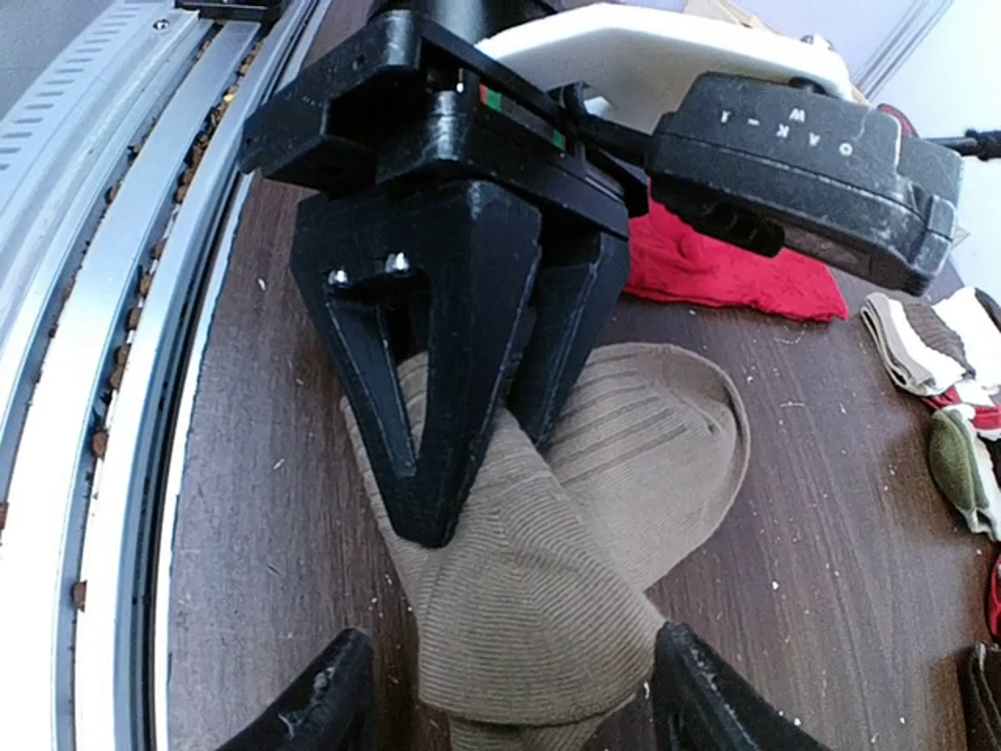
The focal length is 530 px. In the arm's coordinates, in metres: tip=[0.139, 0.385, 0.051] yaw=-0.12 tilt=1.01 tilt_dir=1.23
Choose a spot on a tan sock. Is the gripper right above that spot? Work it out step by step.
Tan sock: pixel (537, 625)
Where the gripper would land: (512, 658)
Error right in the picture ≈ 0.004 m
Error up in the picture ≈ 0.007 m
Picture right, in the arm's axes = (cos(yaw), sin(yaw)) = (cos(-0.12), sin(-0.12)) = (0.993, -0.120)
Picture up, in the arm's axes = (-sin(yaw), cos(yaw)) = (0.120, 0.993)
Move = error right × picture right + error up × picture up = 0.004 × (0.993, -0.120) + 0.007 × (0.120, 0.993) = (0.005, 0.006) m
Target = tip + move = (0.139, 0.385) + (0.005, 0.006) = (0.144, 0.391) m
Length of the move = √(0.005² + 0.006²) = 0.008 m
Lined up (within 0.02 m)? 0.008 < 0.02, so yes
